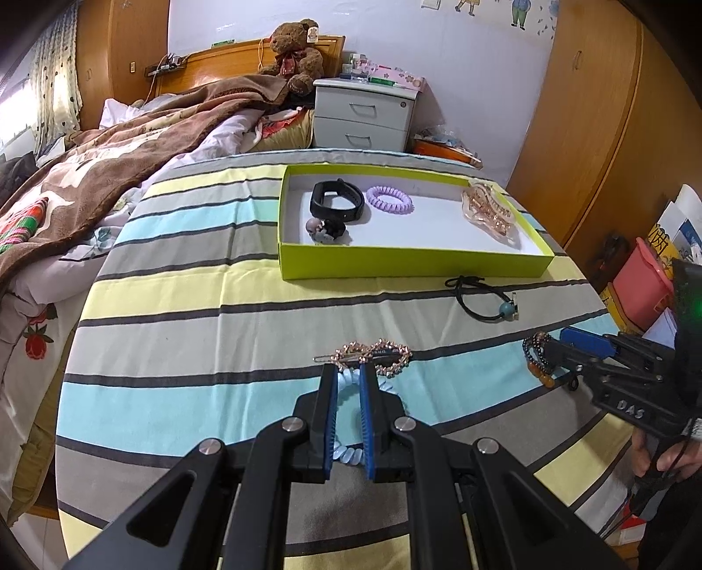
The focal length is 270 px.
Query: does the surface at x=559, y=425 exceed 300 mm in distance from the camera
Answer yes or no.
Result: No.
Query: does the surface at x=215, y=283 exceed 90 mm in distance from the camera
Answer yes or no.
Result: Yes.
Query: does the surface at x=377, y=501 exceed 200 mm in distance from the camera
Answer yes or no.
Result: No.
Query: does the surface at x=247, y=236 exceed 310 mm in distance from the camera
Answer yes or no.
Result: No.
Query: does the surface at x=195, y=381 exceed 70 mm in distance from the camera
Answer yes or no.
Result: Yes.
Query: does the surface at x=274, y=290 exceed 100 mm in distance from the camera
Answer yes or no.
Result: Yes.
